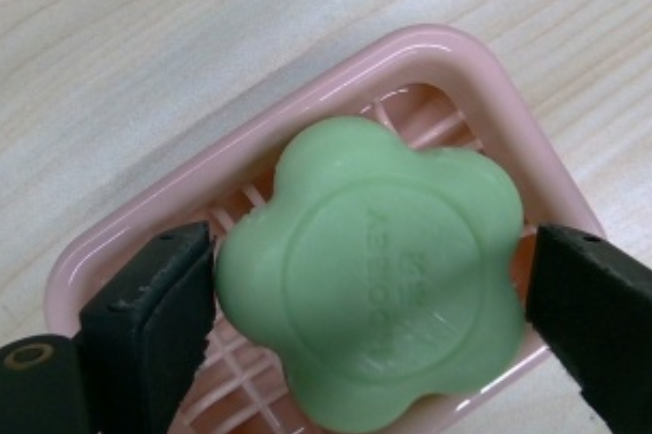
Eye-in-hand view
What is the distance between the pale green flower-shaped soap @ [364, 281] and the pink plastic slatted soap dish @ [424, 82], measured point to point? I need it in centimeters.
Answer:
around 5.6 cm
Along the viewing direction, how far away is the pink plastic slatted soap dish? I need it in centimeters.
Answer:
around 11.5 cm
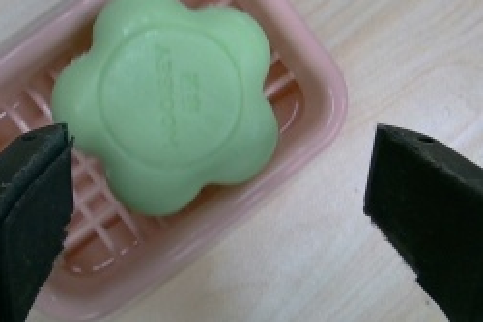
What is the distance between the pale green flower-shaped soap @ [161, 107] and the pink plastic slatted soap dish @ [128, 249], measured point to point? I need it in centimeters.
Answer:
around 5.7 cm
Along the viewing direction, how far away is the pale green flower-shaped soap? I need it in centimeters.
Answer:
around 11.2 cm
